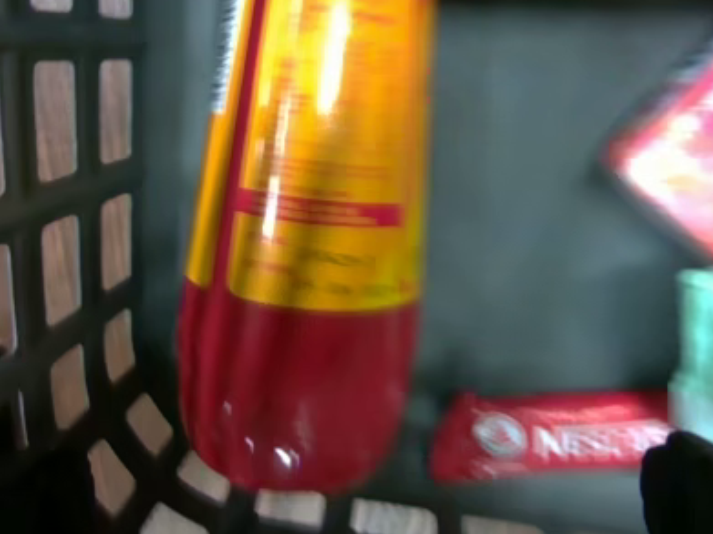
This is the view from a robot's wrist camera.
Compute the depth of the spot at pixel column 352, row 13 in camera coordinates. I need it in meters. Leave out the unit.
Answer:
0.118
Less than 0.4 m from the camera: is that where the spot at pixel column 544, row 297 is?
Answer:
Yes
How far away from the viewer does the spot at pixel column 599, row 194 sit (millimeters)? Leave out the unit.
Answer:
172
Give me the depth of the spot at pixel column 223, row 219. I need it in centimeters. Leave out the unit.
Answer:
12.7
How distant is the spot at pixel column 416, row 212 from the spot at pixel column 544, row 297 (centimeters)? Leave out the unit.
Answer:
7.1
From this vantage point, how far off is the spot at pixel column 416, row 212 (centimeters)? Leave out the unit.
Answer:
13.5
